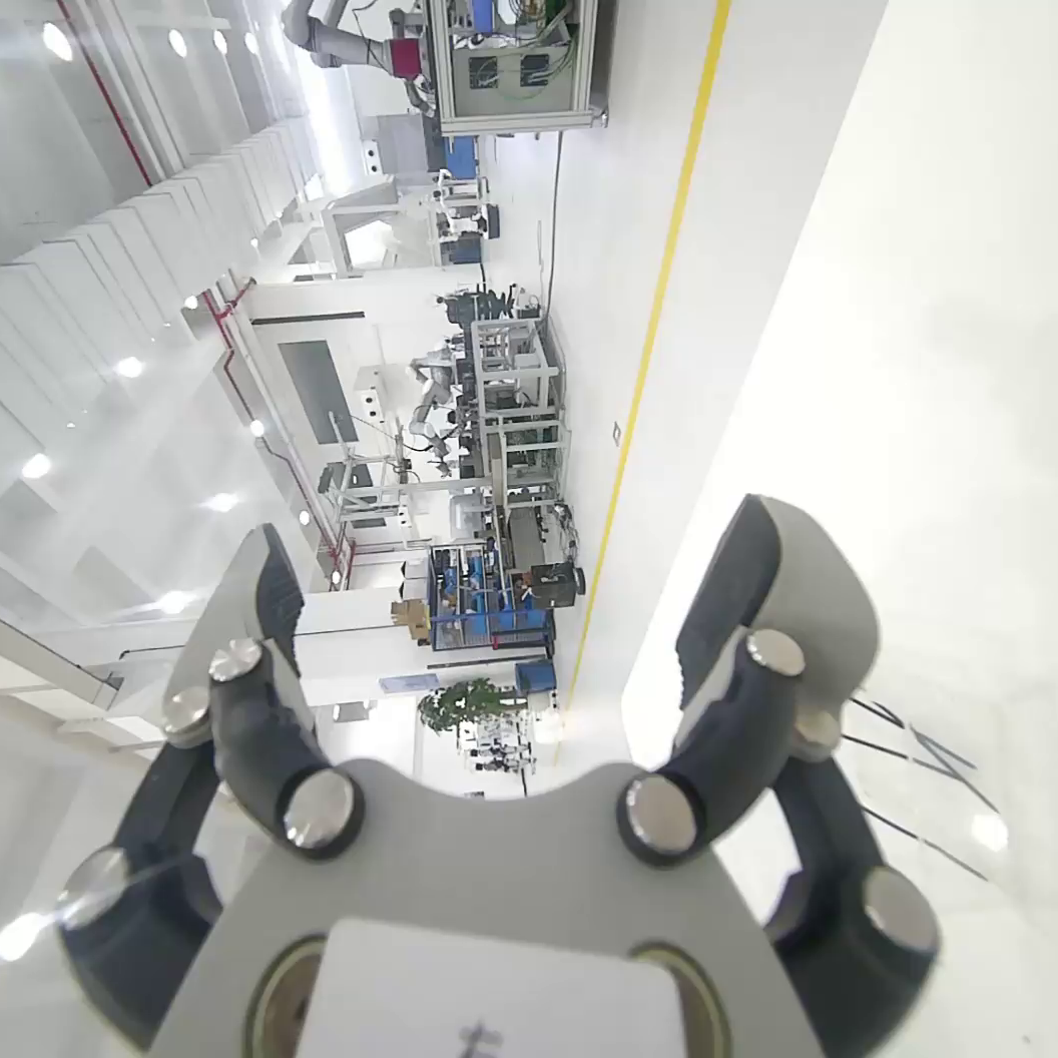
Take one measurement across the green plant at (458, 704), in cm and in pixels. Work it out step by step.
Physical size ≈ 108.8 cm
Endpoints: (421, 717), (502, 690)
Size in the image = sqrt((502 - 421)^2 + (717 - 690)^2) = 85 px
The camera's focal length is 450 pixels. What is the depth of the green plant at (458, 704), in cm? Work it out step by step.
Distance = focal length * physical size / size in the image = 450 * 108.8 / 85 = 576.0 cm
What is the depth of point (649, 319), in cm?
219.9
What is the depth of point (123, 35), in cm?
473.4
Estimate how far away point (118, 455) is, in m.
4.925
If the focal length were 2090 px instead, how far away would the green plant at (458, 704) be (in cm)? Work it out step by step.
Distance = focal length * physical size / size in the image = 2090 * 108.8 / 85 = 2675.2 cm
